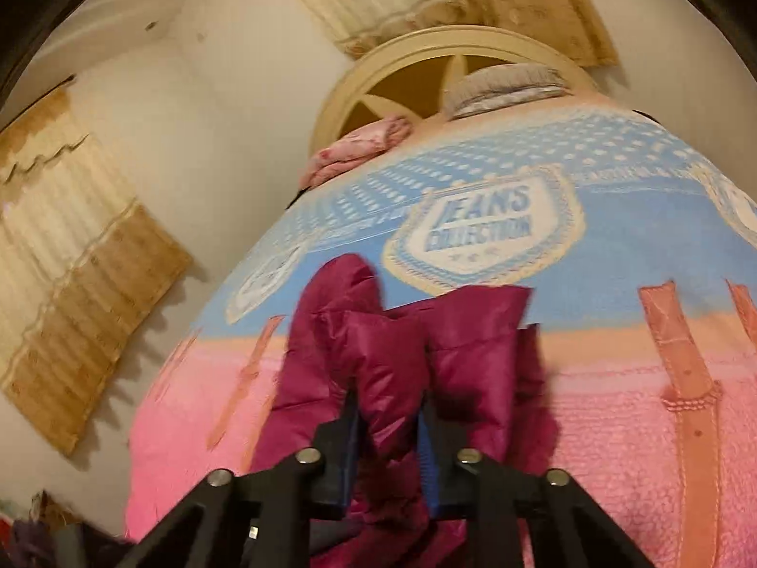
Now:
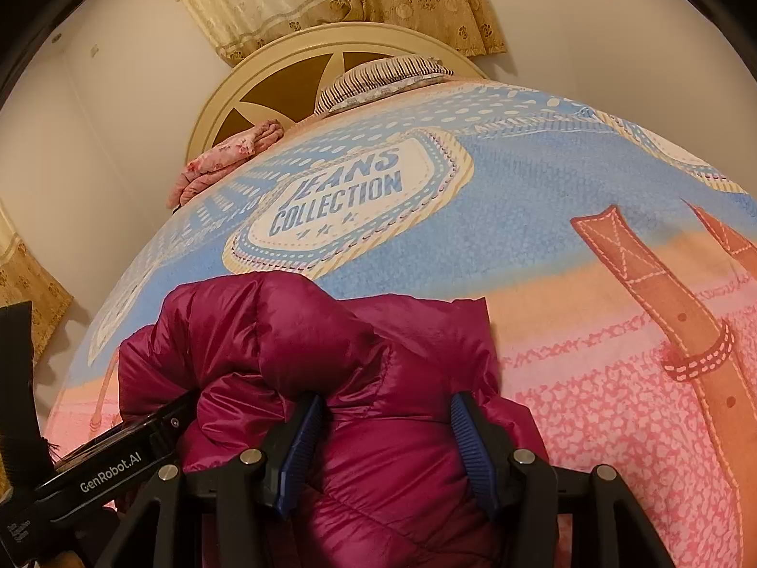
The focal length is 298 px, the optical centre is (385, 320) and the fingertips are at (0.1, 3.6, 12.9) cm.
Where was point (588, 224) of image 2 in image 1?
[649, 293]
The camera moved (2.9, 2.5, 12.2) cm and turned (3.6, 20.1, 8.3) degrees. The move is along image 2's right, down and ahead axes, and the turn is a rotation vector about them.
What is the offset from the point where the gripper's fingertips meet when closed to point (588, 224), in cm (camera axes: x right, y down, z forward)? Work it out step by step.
Same point in image 1: (649, 293)
Lens distortion: too large to triangulate
Depth by eye ≈ 17.1 cm
Right of the camera ≈ 14.8 cm
Down from the camera ≈ -7.0 cm
Offset = (right, down, depth) - fingertips = (14.8, -7.0, 17.1) - (0.1, 3.6, 12.9) = (14.7, -10.6, 4.2) cm
Is that point where the fingertips would close? no
